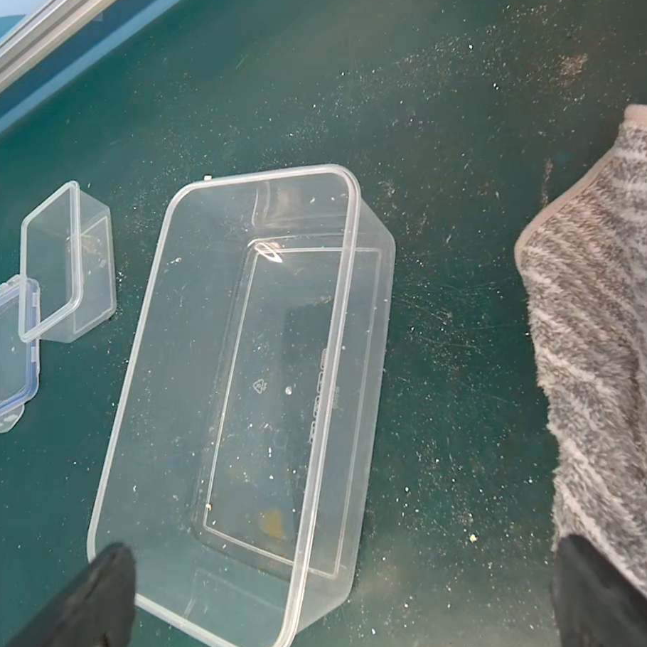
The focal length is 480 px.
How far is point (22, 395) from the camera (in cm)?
49.0
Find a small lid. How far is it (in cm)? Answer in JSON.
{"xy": [6, 356], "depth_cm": 52.9}
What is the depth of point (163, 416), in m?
0.327
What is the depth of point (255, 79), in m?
0.445
